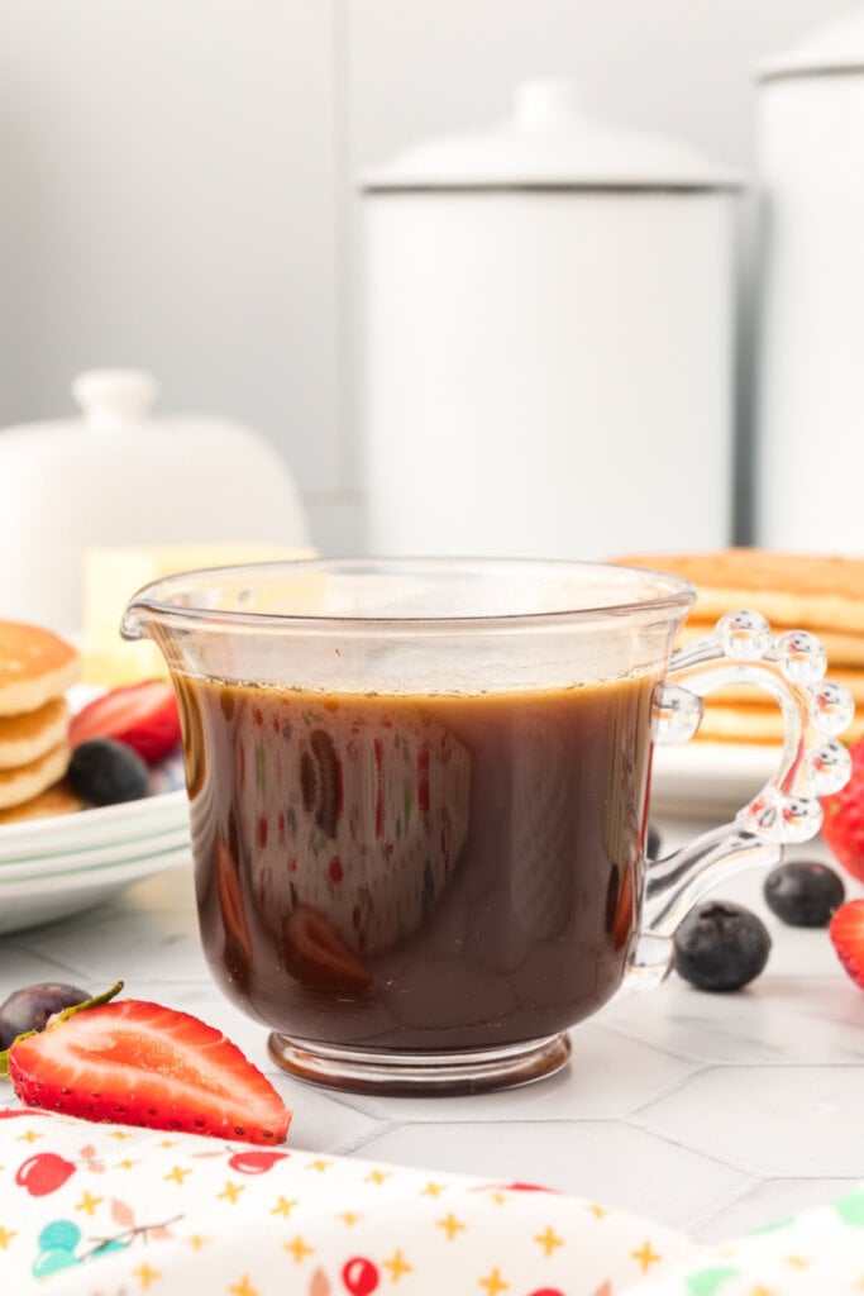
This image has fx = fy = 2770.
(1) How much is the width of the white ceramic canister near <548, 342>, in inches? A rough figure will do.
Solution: 5
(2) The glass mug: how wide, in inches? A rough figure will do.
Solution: 4
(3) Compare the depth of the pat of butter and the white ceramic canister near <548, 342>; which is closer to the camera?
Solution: pat of butter
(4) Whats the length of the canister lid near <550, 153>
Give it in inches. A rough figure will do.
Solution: 5
